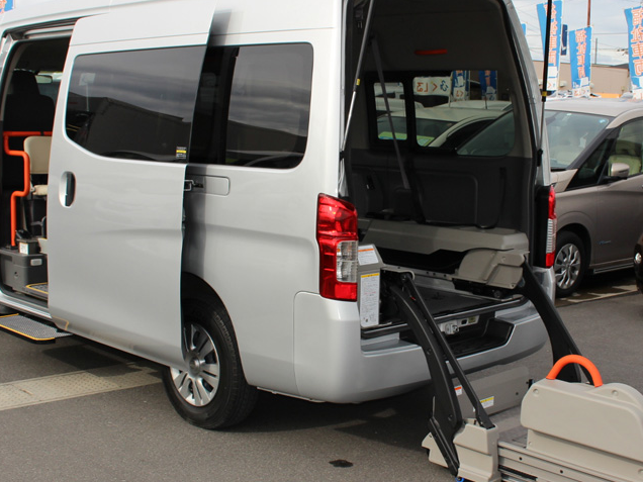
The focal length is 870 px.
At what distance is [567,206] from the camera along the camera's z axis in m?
8.23

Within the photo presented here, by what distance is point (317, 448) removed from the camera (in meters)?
4.58

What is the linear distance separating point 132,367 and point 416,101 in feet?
8.63

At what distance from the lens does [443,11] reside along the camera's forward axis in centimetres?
520

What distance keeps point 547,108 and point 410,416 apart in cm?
521

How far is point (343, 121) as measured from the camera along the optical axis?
4.01 metres

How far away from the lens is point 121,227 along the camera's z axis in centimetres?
482

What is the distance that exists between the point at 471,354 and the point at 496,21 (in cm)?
196

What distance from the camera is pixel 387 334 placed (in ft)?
13.7

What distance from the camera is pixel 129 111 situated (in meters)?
4.87

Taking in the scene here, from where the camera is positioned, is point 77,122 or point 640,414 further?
point 77,122

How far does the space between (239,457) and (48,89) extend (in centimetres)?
390

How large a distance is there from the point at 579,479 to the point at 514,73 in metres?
2.43

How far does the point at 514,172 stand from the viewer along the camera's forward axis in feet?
17.4

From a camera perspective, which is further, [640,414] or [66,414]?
[66,414]

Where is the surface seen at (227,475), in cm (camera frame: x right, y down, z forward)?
(-44, 111, 420)

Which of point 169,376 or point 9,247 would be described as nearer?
point 169,376

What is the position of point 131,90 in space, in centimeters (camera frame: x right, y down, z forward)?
(-105, -84, 487)

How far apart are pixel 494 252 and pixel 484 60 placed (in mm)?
1206

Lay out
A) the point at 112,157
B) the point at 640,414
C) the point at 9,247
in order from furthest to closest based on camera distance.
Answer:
the point at 9,247, the point at 112,157, the point at 640,414

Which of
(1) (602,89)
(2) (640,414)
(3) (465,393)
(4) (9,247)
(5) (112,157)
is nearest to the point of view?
(2) (640,414)

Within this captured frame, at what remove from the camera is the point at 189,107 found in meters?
4.46

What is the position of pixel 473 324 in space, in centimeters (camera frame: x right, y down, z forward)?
(83, 46, 475)
